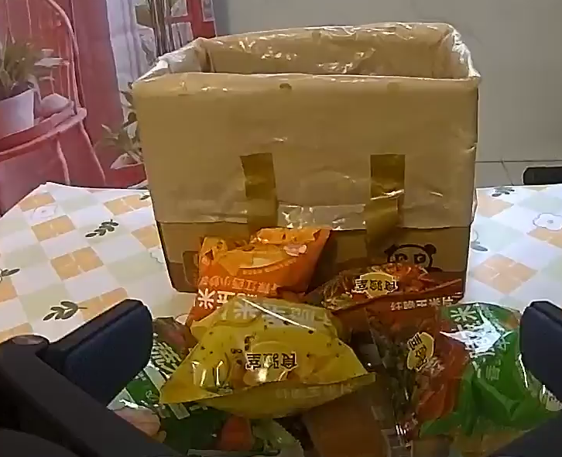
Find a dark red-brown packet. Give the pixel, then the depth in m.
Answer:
(385, 290), 0.435 m

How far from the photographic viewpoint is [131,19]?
1.416m

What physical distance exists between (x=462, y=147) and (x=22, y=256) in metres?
0.538

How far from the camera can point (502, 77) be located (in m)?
1.762

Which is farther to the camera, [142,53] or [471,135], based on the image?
[142,53]

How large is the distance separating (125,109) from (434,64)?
1.068 meters

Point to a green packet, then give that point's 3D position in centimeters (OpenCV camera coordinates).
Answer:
(489, 371), at (12.5, 8.9, 33.0)

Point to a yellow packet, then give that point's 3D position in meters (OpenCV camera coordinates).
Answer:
(265, 359), at (-0.010, 0.080, 0.347)

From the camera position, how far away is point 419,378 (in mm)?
341

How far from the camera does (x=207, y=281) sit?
0.485m

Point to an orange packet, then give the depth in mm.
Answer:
(261, 262), 482 mm

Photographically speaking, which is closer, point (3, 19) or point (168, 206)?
point (168, 206)

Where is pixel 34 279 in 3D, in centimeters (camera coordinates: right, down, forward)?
(-29.0, 6.5, 63.8)

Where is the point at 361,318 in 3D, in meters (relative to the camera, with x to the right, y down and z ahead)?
(0.057, 0.066, 0.416)

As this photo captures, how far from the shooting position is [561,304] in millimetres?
510

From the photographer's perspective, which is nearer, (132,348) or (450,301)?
(132,348)

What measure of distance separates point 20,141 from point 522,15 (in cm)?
151.3

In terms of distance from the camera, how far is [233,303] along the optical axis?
38.1 cm

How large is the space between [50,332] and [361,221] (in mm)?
329

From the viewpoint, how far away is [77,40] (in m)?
1.302

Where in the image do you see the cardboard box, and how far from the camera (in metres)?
[307, 131], 0.474 metres

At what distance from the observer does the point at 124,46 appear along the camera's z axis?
55.94 inches
